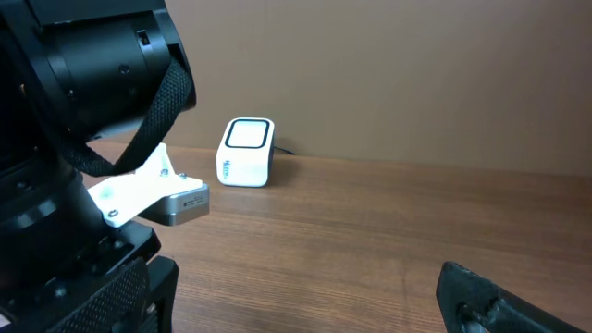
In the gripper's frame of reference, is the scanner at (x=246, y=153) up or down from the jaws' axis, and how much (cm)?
down 12.0

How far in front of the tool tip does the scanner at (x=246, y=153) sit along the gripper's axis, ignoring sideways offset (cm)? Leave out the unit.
39.6

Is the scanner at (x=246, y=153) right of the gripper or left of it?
left

